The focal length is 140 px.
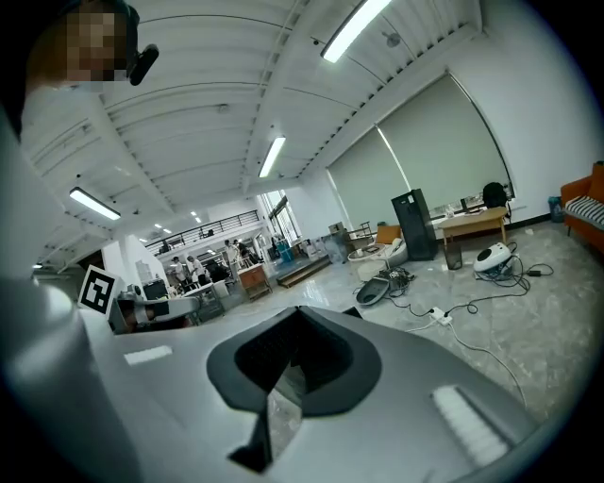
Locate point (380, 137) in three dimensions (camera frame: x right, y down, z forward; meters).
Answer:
(1.644, -2.004, 2.307)

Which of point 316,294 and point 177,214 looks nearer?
point 316,294

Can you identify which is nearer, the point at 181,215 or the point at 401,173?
the point at 401,173

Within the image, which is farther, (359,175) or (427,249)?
(359,175)

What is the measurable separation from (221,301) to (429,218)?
4.629m

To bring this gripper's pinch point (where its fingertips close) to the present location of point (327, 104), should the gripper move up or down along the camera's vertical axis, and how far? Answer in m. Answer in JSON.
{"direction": "up", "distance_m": 2.282}

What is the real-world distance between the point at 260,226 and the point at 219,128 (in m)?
5.908

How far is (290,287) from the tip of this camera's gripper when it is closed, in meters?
3.322

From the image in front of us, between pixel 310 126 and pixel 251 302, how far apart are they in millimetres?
3972

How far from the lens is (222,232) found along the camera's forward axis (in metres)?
6.822

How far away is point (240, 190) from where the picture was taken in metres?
3.685

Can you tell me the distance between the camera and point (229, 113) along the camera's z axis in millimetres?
1447

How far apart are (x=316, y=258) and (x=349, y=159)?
279.0 cm

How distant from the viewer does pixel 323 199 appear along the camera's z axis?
161.90 inches

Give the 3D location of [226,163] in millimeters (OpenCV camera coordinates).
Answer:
(-1432, -1443, 2469)

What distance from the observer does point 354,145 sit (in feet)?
9.405

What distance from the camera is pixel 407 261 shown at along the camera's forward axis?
78.00 inches

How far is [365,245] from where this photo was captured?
3.230m

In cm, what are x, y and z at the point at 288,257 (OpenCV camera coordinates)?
(-41.0, 77.8, 548.5)

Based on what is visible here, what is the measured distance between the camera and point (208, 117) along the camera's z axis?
52.61 inches

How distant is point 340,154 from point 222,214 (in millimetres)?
6178

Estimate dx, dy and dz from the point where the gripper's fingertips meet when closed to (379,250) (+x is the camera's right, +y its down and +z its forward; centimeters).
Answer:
(113.6, 13.6, 173.4)

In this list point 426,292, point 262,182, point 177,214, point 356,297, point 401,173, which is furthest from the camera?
point 262,182

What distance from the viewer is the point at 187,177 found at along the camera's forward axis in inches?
88.87

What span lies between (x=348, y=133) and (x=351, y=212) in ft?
6.288

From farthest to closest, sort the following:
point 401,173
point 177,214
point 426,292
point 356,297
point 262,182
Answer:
1. point 262,182
2. point 177,214
3. point 401,173
4. point 356,297
5. point 426,292

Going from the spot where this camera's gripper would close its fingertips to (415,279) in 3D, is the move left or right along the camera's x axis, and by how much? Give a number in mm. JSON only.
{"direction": "right", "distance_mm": 1459}
